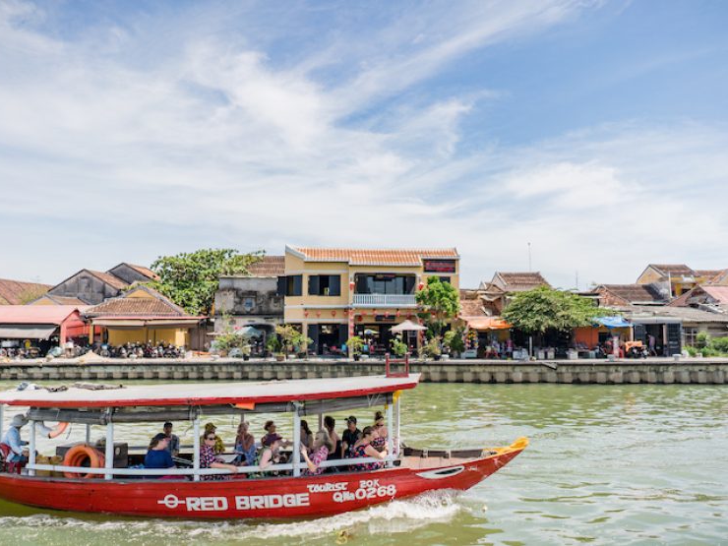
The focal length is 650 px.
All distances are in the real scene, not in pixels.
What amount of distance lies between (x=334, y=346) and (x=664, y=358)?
1664 centimetres

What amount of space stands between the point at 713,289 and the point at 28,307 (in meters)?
41.3

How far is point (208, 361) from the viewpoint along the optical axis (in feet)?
104

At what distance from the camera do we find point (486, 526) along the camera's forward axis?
9520 millimetres

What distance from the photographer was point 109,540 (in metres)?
8.97

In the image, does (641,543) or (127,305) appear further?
(127,305)

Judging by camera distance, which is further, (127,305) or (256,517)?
(127,305)

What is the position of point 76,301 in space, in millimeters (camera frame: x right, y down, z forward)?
(-19944, 1986, 45154)

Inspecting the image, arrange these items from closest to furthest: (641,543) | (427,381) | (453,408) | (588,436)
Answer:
1. (641,543)
2. (588,436)
3. (453,408)
4. (427,381)

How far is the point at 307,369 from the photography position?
30123mm

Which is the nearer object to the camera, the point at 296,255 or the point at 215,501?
the point at 215,501

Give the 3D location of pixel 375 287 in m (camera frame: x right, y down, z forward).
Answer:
(0.62, 0.81, 35.12)

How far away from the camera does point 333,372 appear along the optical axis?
29.8m

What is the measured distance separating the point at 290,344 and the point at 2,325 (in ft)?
53.1

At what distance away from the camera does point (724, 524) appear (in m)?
9.33

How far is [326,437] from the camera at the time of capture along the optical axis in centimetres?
1007

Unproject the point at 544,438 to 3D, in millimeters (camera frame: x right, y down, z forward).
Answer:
(4385, 4017, 15695)

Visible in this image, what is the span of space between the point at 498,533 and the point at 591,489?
2.78m

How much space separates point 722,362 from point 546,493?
2126cm

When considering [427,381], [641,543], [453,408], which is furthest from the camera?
[427,381]

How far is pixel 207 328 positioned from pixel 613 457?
3070cm

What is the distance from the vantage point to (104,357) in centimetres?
3518

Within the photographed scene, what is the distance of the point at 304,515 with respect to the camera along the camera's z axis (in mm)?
9525
